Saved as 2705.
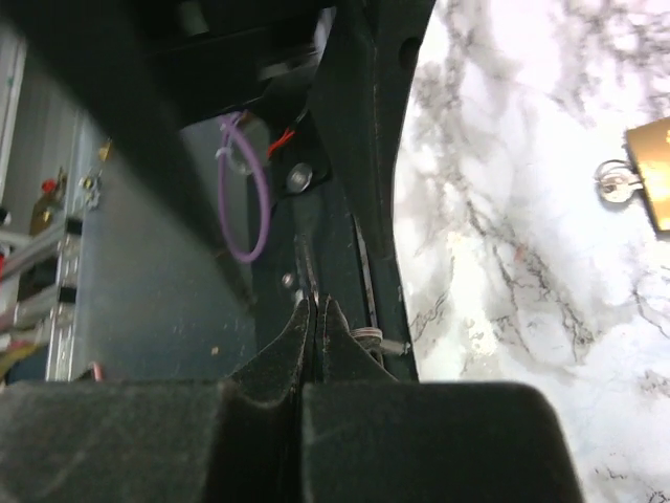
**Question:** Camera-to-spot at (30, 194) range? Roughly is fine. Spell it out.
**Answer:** two hundred fifteen centimetres

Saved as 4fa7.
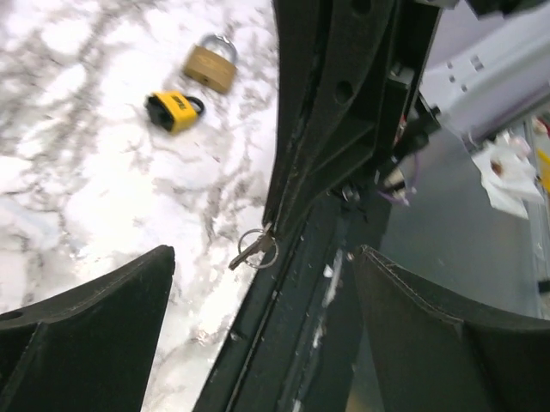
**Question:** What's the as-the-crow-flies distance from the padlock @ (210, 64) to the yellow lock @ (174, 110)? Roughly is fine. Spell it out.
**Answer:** eleven centimetres

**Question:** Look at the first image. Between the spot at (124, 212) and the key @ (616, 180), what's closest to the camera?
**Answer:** the key @ (616, 180)

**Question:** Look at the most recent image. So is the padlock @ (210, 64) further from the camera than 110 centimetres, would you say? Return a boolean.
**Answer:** false

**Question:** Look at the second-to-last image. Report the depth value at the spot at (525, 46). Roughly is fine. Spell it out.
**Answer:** thirty-one centimetres

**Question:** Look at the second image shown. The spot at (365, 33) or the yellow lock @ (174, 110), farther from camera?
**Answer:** the yellow lock @ (174, 110)

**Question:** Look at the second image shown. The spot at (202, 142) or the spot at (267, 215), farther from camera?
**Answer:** the spot at (202, 142)

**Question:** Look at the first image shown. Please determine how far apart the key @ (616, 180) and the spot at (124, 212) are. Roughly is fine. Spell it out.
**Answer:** sixty-one centimetres

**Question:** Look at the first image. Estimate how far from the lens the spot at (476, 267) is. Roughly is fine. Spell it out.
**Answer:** thirty centimetres

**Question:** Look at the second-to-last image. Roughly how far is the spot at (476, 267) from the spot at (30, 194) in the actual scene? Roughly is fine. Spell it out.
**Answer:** two hundred fifty-five centimetres

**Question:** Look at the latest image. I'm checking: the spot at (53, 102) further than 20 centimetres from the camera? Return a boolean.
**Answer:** true

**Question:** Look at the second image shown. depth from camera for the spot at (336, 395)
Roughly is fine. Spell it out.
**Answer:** thirty-seven centimetres

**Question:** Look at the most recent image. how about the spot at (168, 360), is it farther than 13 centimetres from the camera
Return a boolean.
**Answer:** true

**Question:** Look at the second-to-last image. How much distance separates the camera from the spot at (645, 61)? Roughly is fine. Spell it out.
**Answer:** twenty-six centimetres

